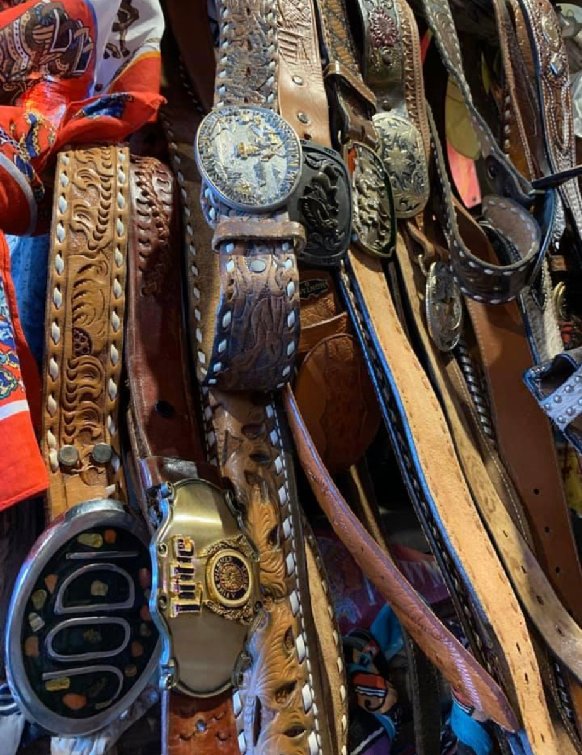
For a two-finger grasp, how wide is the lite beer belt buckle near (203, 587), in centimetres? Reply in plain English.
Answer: The real-world width of the lite beer belt buckle near (203, 587) is close to 4.6 cm.
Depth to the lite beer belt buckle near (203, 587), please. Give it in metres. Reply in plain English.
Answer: Relative to the camera, the lite beer belt buckle near (203, 587) sits at a depth of 0.485 m.
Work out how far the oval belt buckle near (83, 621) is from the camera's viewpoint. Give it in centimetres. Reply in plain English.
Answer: The oval belt buckle near (83, 621) appears at a camera distance of 49.1 cm.
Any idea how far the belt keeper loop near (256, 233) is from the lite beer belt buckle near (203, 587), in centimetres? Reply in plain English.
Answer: The vector from the belt keeper loop near (256, 233) to the lite beer belt buckle near (203, 587) has a length of 16.6 cm.
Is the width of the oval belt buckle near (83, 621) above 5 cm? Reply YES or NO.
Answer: YES.
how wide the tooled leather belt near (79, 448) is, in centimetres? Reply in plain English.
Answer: In reality, the tooled leather belt near (79, 448) is 3.1 cm wide.
